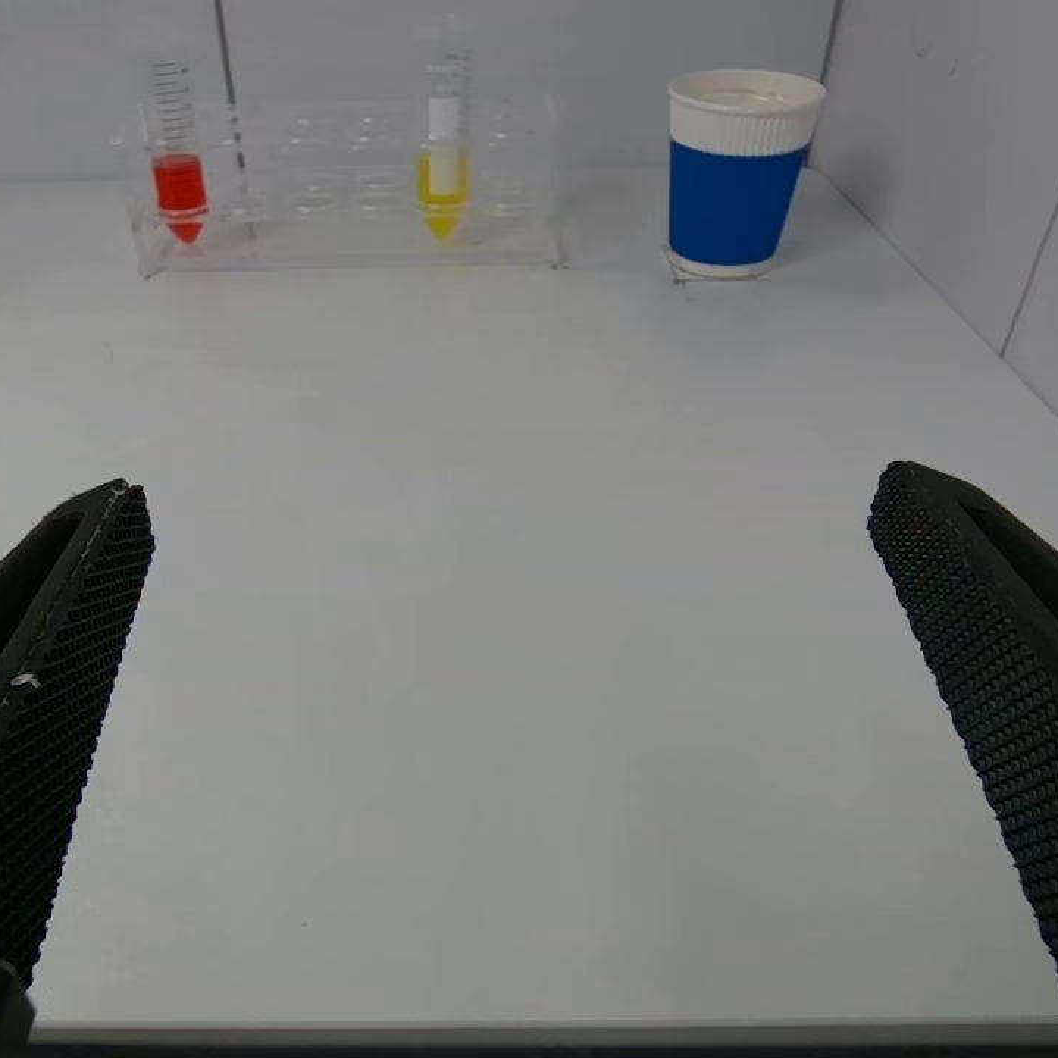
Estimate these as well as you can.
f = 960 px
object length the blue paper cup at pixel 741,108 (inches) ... 4.3
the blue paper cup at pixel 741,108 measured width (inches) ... 2.5
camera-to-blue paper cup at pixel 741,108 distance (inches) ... 17.9
